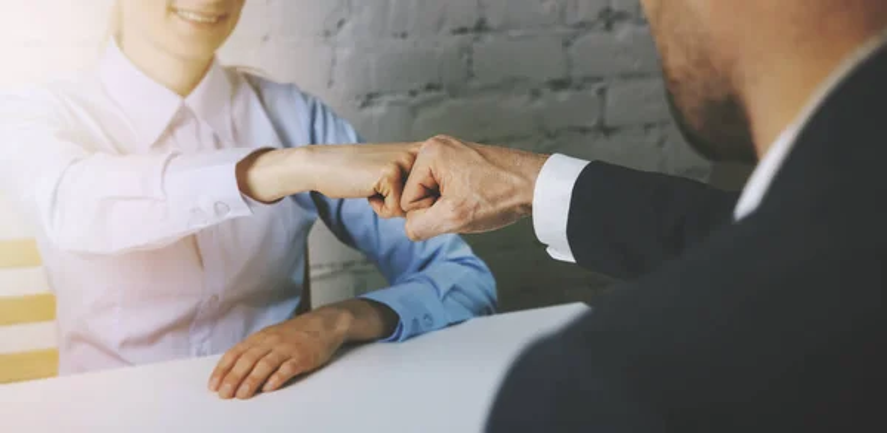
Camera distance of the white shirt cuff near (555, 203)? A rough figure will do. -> 127 centimeters.
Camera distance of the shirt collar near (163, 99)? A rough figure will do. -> 127 centimeters.
